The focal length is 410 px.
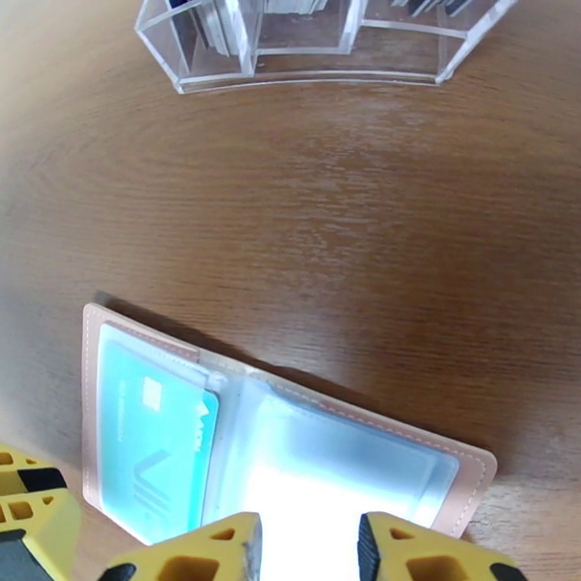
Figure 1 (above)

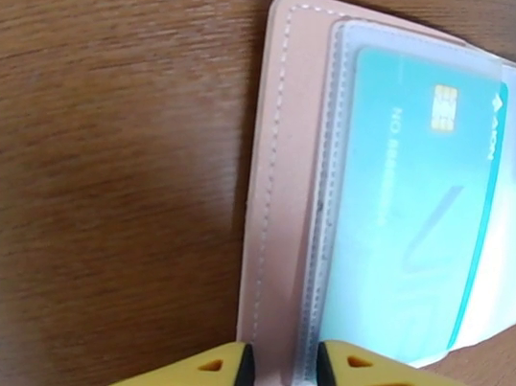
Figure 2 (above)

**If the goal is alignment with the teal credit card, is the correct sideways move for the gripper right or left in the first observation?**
left

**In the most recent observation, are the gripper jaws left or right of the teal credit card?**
left

